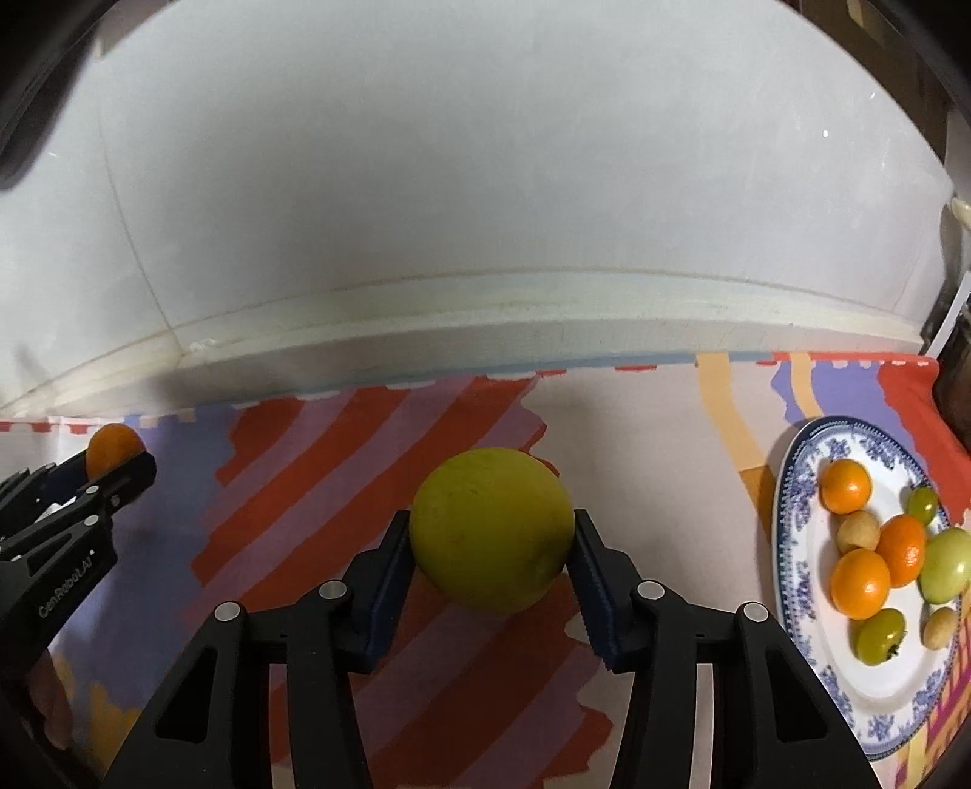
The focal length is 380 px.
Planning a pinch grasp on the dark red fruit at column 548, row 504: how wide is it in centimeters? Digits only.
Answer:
no dark red fruit in this image
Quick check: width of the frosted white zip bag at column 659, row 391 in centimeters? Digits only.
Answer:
frosted white zip bag not visible
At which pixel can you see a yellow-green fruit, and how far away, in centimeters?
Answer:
column 491, row 528, 8.8 centimeters
